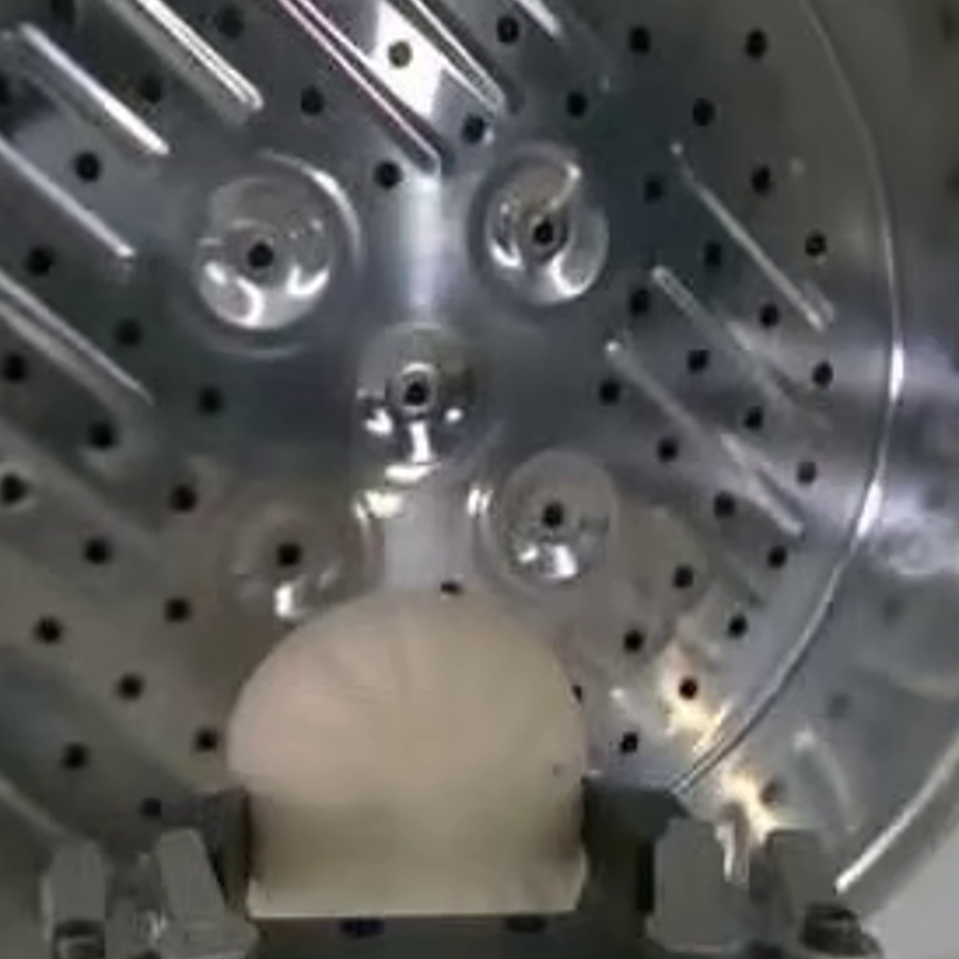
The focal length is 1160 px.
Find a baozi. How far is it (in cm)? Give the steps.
Position in the image: (404, 754)
Endpoints: (225, 760), (586, 749)
Size in pixels = sqrt((586 - 225)^2 + (760 - 749)^2) = 361 px
Real size: about 7.3 cm
Distance = focal length * real size / size in pixels = 1160 * 7.3 / 361 = 23.5 cm
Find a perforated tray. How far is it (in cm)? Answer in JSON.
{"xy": [421, 358], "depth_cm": 29.0}
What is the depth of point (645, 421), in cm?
31.2
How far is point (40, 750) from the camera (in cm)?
27.8
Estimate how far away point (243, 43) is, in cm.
26.2
